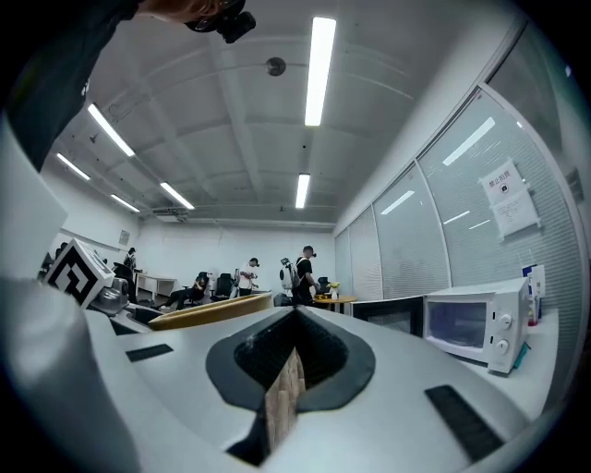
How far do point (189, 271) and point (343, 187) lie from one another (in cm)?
505.2

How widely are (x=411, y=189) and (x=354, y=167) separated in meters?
1.767

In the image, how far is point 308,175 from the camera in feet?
7.403

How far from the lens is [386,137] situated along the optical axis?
1.613m

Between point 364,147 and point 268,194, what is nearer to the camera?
point 364,147

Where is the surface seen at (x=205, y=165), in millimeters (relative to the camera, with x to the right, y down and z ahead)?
(-2259, -1822, 2913)

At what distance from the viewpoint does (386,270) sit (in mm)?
1729

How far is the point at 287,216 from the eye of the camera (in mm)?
4207

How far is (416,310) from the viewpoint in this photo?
45.1 centimetres

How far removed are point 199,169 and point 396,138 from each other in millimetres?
4141

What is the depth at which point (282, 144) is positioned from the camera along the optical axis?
2.511m

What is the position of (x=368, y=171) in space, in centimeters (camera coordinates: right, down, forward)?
(130.9, -120.5, 220.1)

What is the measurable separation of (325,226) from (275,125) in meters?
2.819

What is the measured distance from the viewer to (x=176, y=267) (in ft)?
11.921

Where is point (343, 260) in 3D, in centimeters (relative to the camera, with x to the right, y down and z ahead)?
(116.4, 53.1, 332.9)

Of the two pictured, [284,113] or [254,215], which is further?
[254,215]

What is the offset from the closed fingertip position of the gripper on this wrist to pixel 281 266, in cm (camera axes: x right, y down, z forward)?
(-40.3, 73.1, 375.0)

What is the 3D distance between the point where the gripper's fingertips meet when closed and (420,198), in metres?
1.776

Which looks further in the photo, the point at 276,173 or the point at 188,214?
the point at 188,214

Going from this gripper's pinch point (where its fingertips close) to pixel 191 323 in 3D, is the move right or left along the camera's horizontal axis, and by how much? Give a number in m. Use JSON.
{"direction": "left", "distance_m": 0.102}

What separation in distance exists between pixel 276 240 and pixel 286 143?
257.7 centimetres

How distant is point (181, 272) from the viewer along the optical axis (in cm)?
360.4

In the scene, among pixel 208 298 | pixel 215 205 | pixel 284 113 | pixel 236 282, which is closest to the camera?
pixel 284 113

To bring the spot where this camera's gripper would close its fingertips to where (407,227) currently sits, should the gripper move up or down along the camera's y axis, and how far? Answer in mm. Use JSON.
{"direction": "up", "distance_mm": 180}

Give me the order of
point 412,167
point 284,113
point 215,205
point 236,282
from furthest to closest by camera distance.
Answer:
point 215,205, point 236,282, point 284,113, point 412,167

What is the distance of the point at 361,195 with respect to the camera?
2496mm

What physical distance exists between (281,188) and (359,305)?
12.545ft
